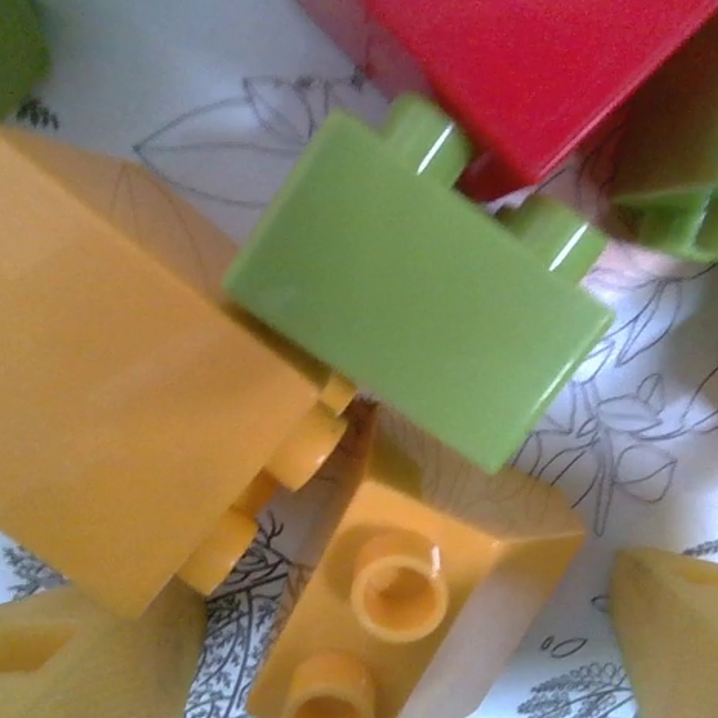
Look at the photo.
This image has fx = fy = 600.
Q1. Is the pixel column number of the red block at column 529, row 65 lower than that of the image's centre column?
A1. No.

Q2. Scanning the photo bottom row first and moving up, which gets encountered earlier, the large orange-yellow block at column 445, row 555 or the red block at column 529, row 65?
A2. The large orange-yellow block.

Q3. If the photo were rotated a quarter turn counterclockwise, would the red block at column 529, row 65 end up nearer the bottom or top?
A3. Top.

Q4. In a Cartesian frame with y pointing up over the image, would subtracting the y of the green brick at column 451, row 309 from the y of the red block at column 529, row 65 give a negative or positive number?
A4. Positive.

